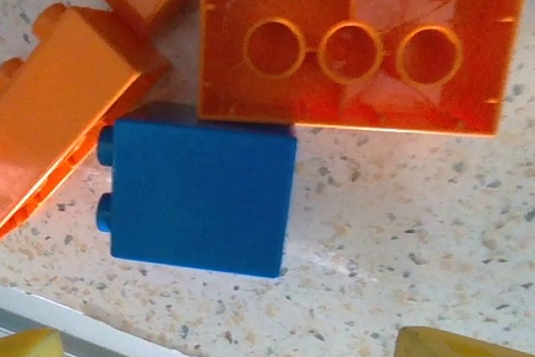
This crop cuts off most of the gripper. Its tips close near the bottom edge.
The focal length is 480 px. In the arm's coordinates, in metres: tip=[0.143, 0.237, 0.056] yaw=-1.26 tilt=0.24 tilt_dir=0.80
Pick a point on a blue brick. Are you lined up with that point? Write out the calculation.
Blue brick: pixel (196, 199)
Going straight down, the gripper lands at: (245, 254)
Offset right in the image: about -0.008 m
Offset up in the image: about 0.027 m
Image right, in the arm's axes = (cos(yaw), sin(yaw)) = (cos(-1.26), sin(-1.26)) = (0.306, -0.952)
Image up, in the arm's axes = (-sin(yaw), cos(yaw)) = (0.952, 0.306)
Move = offset right * image right + offset up * image up = -0.008 * (0.306, -0.952) + 0.027 * (0.952, 0.306) = (0.023, 0.016) m
Goal = tip + move = (0.143, 0.237) + (0.023, 0.016) = (0.166, 0.253) m
Length of the move = sqrt(0.023^2 + 0.016^2) = 0.028 m
Lined up (within 0.02 m)? 0.028 >= 0.02, so no
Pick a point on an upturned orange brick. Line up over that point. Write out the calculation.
Upturned orange brick: pixel (360, 53)
Going straight down, the gripper lands at: (245, 254)
Offset right in the image: about 0.025 m
Offset up in the image: about 0.056 m
Image right, in the arm's axes = (cos(yaw), sin(yaw)) = (cos(-1.26), sin(-1.26)) = (0.306, -0.952)
Image up, in the arm's axes = (-sin(yaw), cos(yaw)) = (0.952, 0.306)
Move = offset right * image right + offset up * image up = 0.025 * (0.306, -0.952) + 0.056 * (0.952, 0.306) = (0.061, -0.007) m
Goal = tip + move = (0.143, 0.237) + (0.061, -0.007) = (0.204, 0.230) m
Length of the move = sqrt(0.061^2 + (-0.007)^2) = 0.061 m
Lined up before moving (within 0.02 m)? 0.061 >= 0.02, so no
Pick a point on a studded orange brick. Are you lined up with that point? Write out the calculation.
Studded orange brick: pixel (29, 126)
Going straight down, the gripper lands at: (245, 254)
Offset right in the image: about -0.044 m
Offset up in the image: about 0.042 m
Image right, in the arm's axes = (cos(yaw), sin(yaw)) = (cos(-1.26), sin(-1.26)) = (0.306, -0.952)
Image up, in the arm's axes = (-sin(yaw), cos(yaw)) = (0.952, 0.306)
Move = offset right * image right + offset up * image up = -0.044 * (0.306, -0.952) + 0.042 * (0.952, 0.306) = (0.027, 0.055) m
Goal = tip + move = (0.143, 0.237) + (0.027, 0.055) = (0.170, 0.292) m
Length of the move = sqrt(0.027^2 + 0.055^2) = 0.061 m
Lined up (within 0.02 m)? 0.061 >= 0.02, so no
